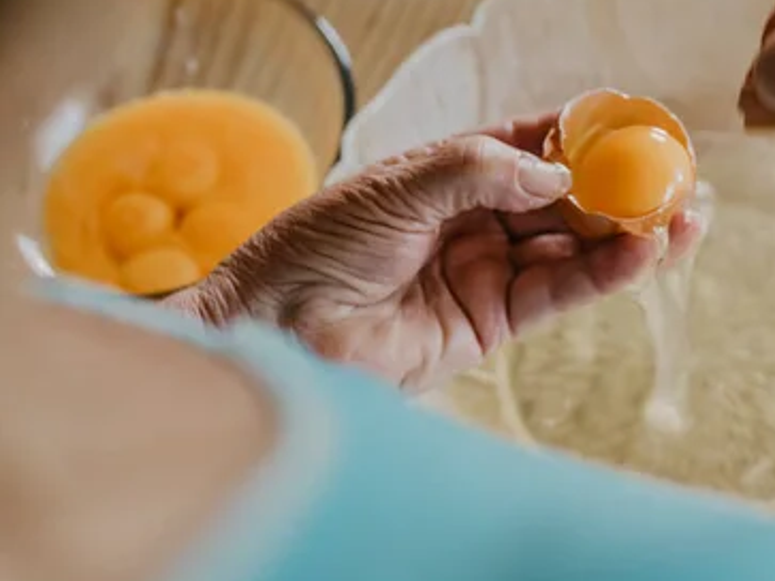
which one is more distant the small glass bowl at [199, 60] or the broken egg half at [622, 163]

the small glass bowl

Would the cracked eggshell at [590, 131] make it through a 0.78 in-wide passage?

no

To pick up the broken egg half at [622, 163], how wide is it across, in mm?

around 42 mm

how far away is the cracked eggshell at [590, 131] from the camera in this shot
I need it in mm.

around 626 mm

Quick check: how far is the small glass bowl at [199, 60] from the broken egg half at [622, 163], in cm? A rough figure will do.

around 19 cm

